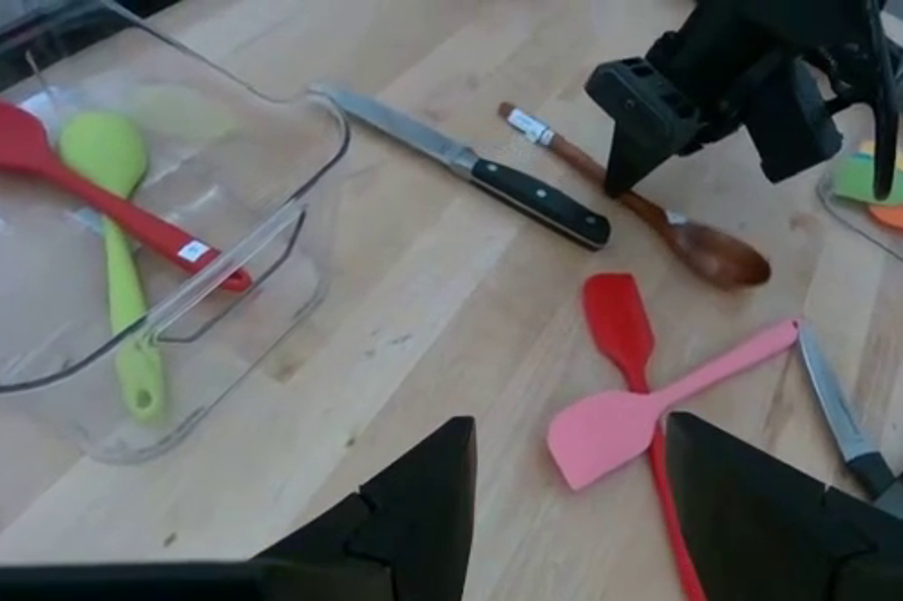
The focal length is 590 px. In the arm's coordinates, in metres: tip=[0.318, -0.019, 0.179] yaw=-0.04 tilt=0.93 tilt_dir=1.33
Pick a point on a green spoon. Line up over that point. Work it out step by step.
Green spoon: at (102, 143)
Going straight down, the gripper lands at: (426, 584)
Offset right in the picture ≈ -0.200 m
Offset up in the picture ≈ 0.216 m
Picture right, in the arm's axes = (cos(yaw), sin(yaw)) = (cos(-0.04), sin(-0.04)) = (0.999, -0.040)
Picture up, in the arm's axes = (-sin(yaw), cos(yaw)) = (0.040, 0.999)
Move = offset right * picture right + offset up * picture up = -0.200 * (0.999, -0.040) + 0.216 * (0.040, 0.999) = (-0.191, 0.224) m
New position = tip + move = (0.318, -0.019) + (-0.191, 0.224) = (0.127, 0.205) m
Length of the move = sqrt((-0.191)^2 + 0.224^2) = 0.294 m
Lined up already (within 0.02 m)? 0.294 >= 0.02, so no
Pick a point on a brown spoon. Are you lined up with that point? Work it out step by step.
Brown spoon: at (721, 259)
Going straight down, the gripper lands at: (426, 584)
Offset right in the picture ≈ 0.176 m
Offset up in the picture ≈ 0.203 m
Picture right, in the arm's axes = (cos(yaw), sin(yaw)) = (cos(-0.04), sin(-0.04)) = (0.999, -0.040)
Picture up, in the arm's axes = (-sin(yaw), cos(yaw)) = (0.040, 0.999)
Move = offset right * picture right + offset up * picture up = 0.176 * (0.999, -0.040) + 0.203 * (0.040, 0.999) = (0.184, 0.196) m
New position = tip + move = (0.318, -0.019) + (0.184, 0.196) = (0.502, 0.177) m
Length of the move = sqrt(0.184^2 + 0.196^2) = 0.269 m
Lined up (within 0.02 m)? 0.269 >= 0.02, so no
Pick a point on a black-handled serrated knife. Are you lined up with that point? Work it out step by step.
Black-handled serrated knife: at (513, 187)
Going straight down, the gripper lands at: (426, 584)
Offset right in the picture ≈ 0.034 m
Offset up in the picture ≈ 0.234 m
Picture right, in the arm's axes = (cos(yaw), sin(yaw)) = (cos(-0.04), sin(-0.04)) = (0.999, -0.040)
Picture up, in the arm's axes = (-sin(yaw), cos(yaw)) = (0.040, 0.999)
Move = offset right * picture right + offset up * picture up = 0.034 * (0.999, -0.040) + 0.234 * (0.040, 0.999) = (0.043, 0.232) m
New position = tip + move = (0.318, -0.019) + (0.043, 0.232) = (0.361, 0.213) m
Length of the move = sqrt(0.043^2 + 0.232^2) = 0.236 m
Lined up (within 0.02 m)? 0.236 >= 0.02, so no
